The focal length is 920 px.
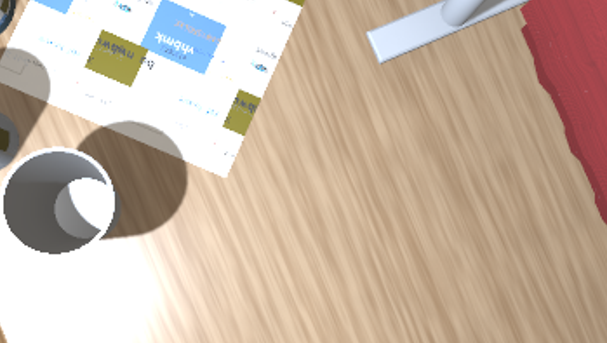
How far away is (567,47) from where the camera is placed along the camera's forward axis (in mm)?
554

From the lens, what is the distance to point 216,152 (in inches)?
31.50

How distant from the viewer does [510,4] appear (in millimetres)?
810

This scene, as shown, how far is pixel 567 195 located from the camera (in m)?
0.811

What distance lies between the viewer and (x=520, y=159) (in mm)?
811
